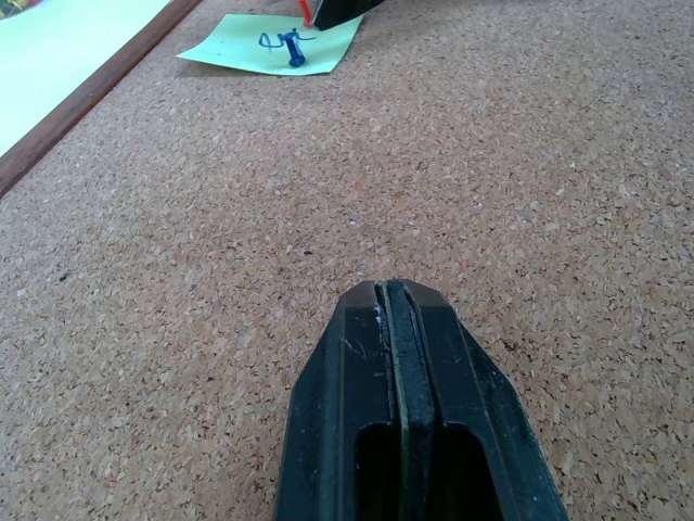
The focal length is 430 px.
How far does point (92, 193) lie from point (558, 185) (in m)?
0.160

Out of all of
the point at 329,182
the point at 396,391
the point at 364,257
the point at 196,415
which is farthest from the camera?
the point at 329,182

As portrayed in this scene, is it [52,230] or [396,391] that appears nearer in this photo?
[396,391]

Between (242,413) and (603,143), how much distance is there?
13.1 cm

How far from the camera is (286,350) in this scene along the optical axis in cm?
10.7

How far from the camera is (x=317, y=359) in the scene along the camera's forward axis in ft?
0.259

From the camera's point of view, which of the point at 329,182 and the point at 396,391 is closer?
the point at 396,391

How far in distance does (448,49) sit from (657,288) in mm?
127

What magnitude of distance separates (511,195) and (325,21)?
13.5cm

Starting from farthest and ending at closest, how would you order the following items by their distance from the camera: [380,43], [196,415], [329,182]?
1. [380,43]
2. [329,182]
3. [196,415]

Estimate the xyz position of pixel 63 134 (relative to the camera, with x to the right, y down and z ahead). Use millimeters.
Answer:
(-126, -57, 188)

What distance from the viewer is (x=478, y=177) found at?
0.433 ft

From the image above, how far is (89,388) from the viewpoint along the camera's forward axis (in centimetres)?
10.9

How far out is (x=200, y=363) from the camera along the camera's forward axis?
109 mm

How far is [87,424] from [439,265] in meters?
0.097

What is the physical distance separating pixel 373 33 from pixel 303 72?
0.041 m

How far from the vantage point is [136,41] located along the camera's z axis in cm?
23.1

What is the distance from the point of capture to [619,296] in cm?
10.1

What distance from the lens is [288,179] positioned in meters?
0.145

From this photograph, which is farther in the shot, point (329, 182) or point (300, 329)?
point (329, 182)

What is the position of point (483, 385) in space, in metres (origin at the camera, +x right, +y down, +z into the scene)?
(0.021, 0.019, 0.066)

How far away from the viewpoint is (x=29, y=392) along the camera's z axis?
4.37 inches

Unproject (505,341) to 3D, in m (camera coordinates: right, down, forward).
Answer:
(0.037, 0.018, 0.099)
